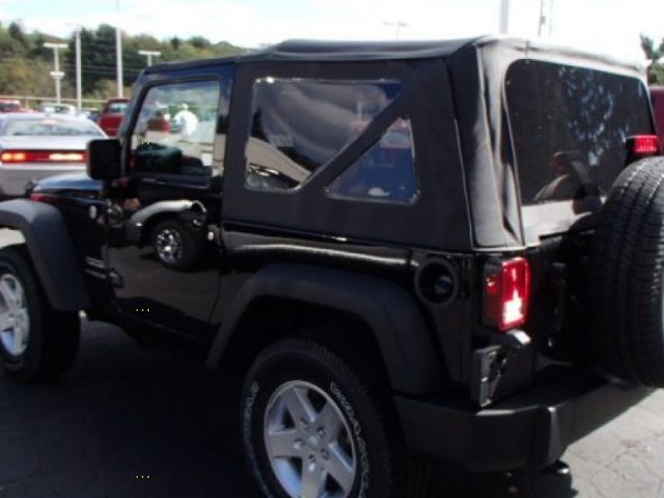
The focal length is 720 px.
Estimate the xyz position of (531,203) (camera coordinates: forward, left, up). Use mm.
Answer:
(2639, -738, 167)

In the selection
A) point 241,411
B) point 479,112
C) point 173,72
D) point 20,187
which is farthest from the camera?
point 20,187

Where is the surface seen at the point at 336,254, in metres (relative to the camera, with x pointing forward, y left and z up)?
(2.75, -0.02, -0.02)

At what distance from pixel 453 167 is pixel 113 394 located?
9.40ft

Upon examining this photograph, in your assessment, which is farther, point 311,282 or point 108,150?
point 108,150

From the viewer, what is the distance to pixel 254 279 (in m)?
2.94

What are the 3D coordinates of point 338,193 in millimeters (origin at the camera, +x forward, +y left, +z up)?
(2786, -24, 213)

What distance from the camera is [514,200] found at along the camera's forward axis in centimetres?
248

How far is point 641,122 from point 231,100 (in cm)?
201

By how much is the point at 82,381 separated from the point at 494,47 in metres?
3.37

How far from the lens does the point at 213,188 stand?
3.30 metres

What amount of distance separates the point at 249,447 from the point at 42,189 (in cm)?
251

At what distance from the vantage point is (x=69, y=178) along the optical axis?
4.68 meters

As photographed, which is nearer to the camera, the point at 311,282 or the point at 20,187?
the point at 311,282

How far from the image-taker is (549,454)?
244 centimetres

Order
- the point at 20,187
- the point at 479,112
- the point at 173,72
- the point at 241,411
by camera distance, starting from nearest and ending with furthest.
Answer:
the point at 479,112 < the point at 241,411 < the point at 173,72 < the point at 20,187

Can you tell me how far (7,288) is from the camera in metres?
4.62

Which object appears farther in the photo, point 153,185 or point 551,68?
point 153,185

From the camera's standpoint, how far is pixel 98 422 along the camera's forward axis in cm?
400

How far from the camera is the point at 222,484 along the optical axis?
133 inches

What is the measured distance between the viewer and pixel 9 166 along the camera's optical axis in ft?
32.8

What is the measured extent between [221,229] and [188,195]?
326mm

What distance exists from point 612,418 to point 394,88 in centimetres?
155
